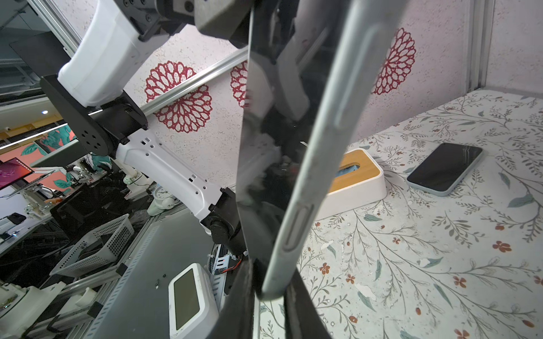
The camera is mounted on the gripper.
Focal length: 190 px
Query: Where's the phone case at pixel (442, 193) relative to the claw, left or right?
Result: right
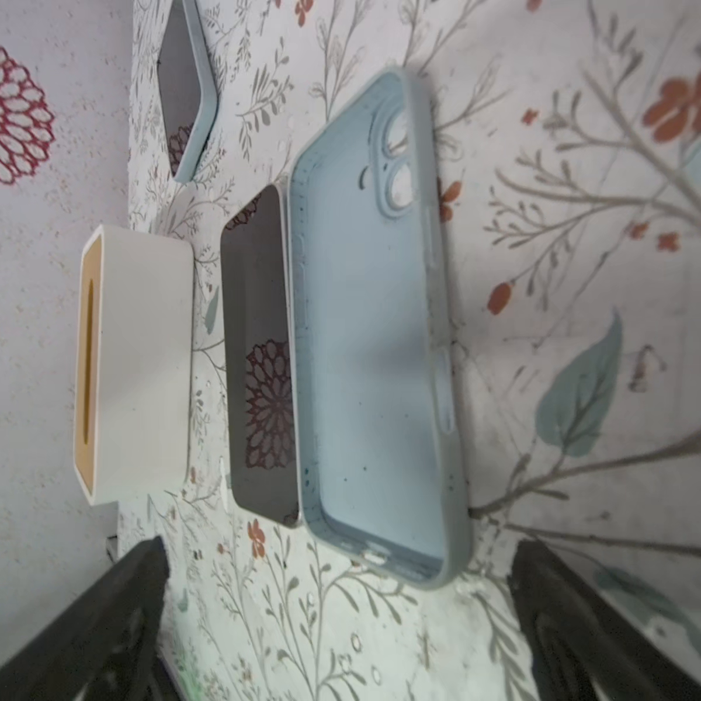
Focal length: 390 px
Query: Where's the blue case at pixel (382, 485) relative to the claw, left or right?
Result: right
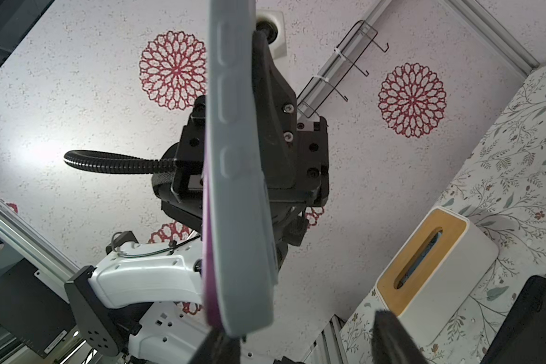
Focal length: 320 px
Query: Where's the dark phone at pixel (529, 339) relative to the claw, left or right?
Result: right
